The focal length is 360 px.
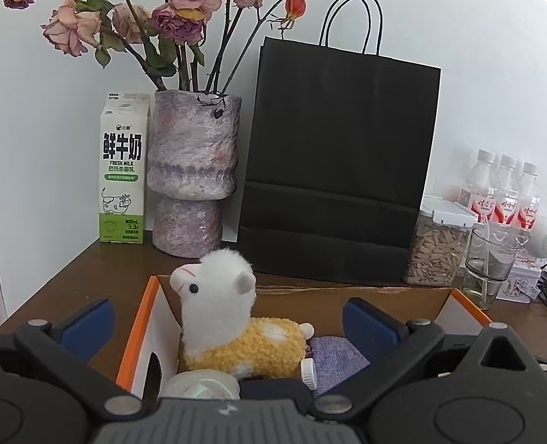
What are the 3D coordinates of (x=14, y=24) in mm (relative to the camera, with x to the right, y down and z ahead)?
(-502, -396, 491)

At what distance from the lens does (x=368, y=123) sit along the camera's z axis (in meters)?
0.461

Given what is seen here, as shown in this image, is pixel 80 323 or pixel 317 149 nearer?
pixel 80 323

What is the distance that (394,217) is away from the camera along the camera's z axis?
0.491 meters

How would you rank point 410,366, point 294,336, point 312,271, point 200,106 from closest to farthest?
point 410,366 → point 294,336 → point 200,106 → point 312,271

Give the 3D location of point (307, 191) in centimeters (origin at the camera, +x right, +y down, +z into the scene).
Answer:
(4.7, -4.2, 48.7)

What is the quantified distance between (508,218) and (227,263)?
558mm

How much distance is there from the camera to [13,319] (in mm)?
299

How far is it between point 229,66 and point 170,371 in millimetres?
441

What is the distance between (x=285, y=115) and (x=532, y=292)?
51.2 cm

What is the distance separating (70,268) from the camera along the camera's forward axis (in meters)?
0.428

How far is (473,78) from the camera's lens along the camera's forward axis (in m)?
0.531

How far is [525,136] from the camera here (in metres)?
0.559

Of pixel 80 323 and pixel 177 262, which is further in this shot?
pixel 177 262

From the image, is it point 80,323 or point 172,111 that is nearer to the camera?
point 80,323

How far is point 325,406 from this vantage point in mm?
61

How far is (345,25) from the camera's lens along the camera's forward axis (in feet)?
1.637

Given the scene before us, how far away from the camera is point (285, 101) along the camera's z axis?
457mm

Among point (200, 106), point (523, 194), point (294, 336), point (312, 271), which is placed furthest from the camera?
point (523, 194)

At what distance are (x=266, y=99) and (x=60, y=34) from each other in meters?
0.272

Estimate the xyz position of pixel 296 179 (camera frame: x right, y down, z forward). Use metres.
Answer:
(0.031, -0.057, 0.483)

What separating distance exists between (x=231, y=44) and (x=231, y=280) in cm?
41.0

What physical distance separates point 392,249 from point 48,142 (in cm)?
63.1
